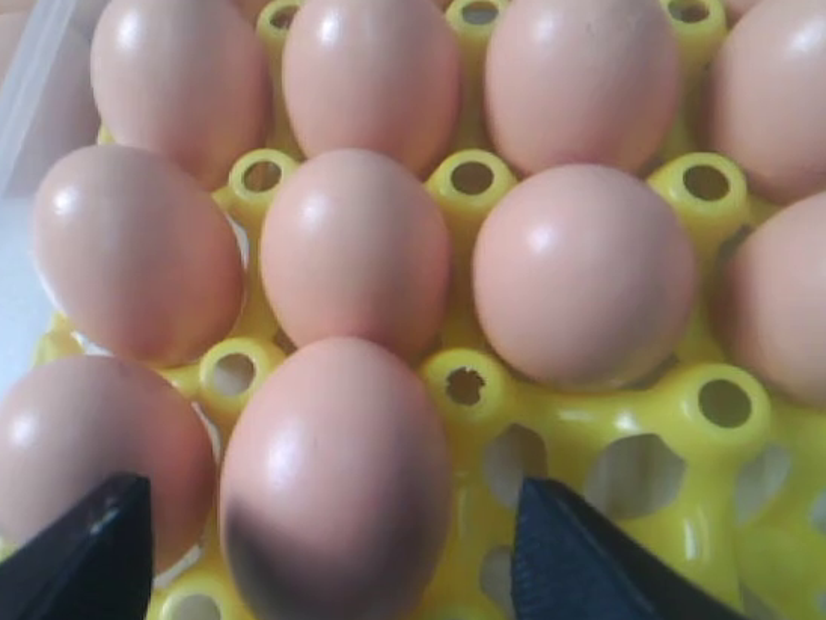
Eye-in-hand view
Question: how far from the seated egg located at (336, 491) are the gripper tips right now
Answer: 0.4 inches

